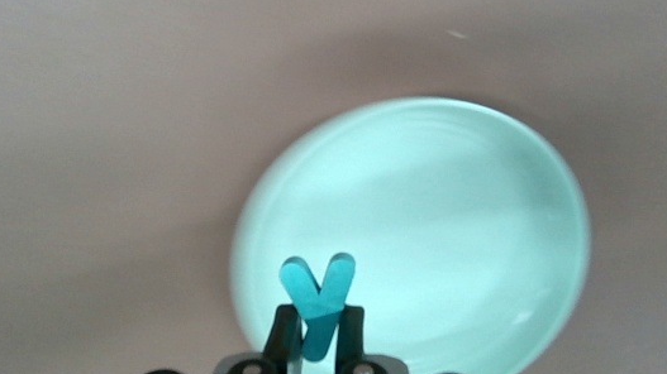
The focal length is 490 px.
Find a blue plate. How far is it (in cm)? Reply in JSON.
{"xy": [457, 212], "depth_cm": 29.0}
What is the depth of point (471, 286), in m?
0.307
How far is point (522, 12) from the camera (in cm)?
26.6
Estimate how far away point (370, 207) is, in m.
0.282
